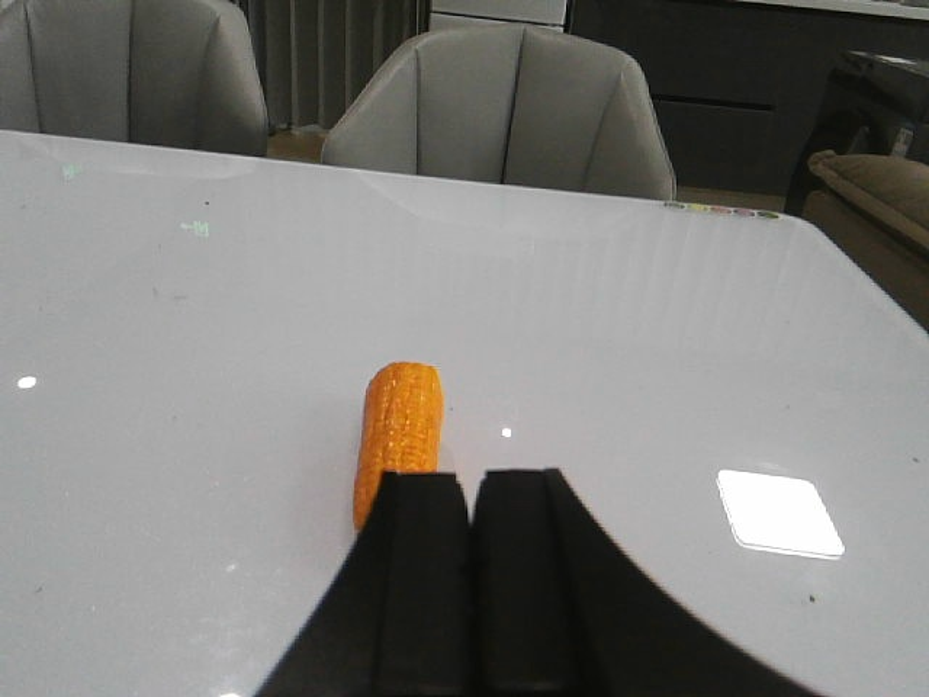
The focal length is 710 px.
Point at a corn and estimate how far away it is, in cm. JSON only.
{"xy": [401, 429], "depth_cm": 35.3}
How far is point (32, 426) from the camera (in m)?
0.40
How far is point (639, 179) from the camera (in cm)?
92.0
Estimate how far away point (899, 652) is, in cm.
31.2
